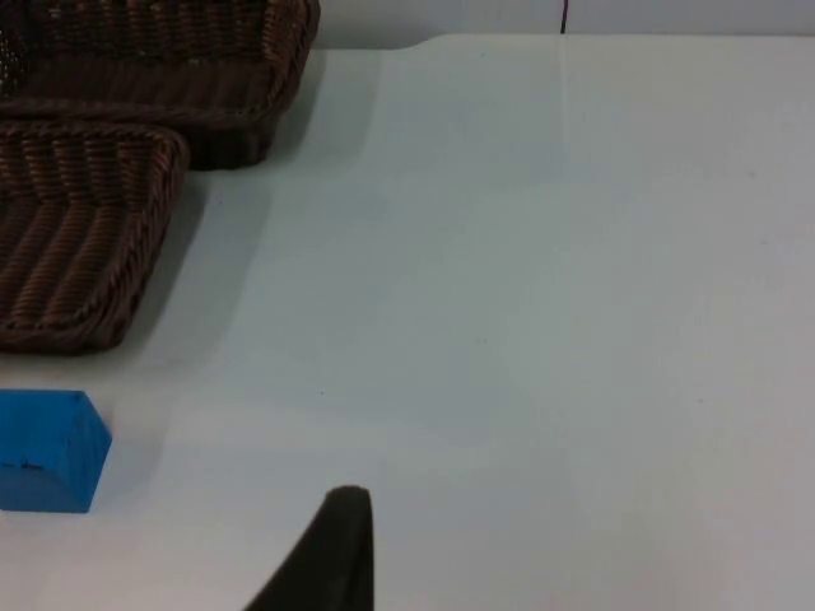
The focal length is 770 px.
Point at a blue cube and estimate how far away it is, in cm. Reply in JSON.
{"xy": [45, 452], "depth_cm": 40.0}
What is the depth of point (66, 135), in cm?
55.2
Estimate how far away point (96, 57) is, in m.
0.703
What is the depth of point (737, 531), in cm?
40.8
